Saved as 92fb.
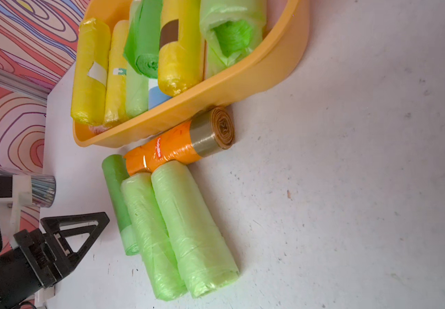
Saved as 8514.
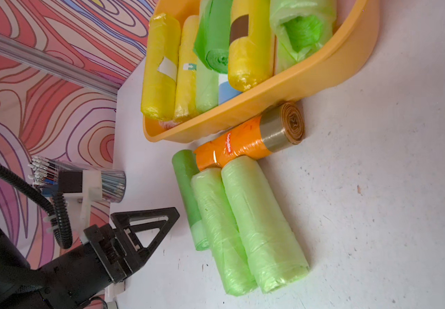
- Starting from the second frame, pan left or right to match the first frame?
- right
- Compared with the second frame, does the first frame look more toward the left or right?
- right
